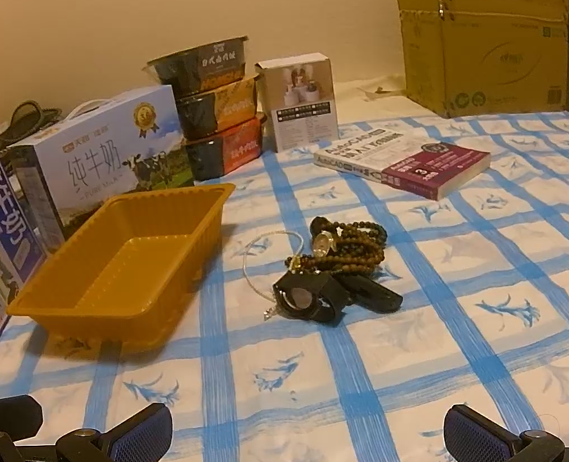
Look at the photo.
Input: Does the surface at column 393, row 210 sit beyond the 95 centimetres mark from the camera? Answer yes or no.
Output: no
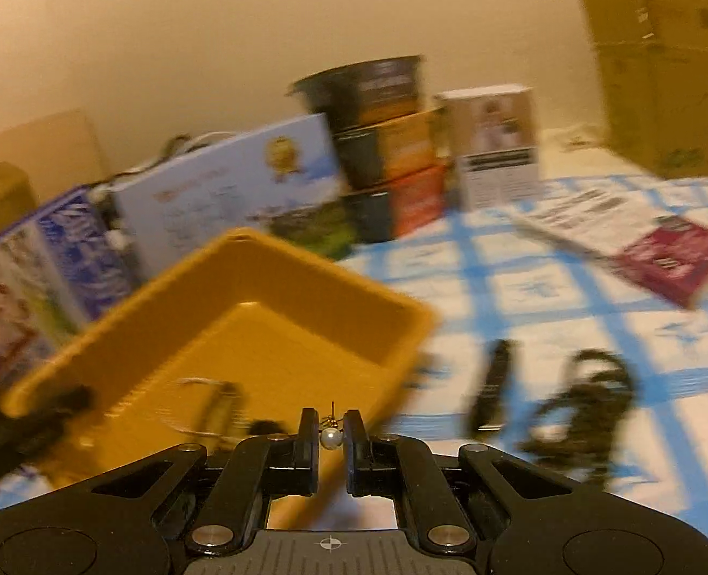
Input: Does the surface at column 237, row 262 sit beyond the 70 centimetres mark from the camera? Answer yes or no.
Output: no
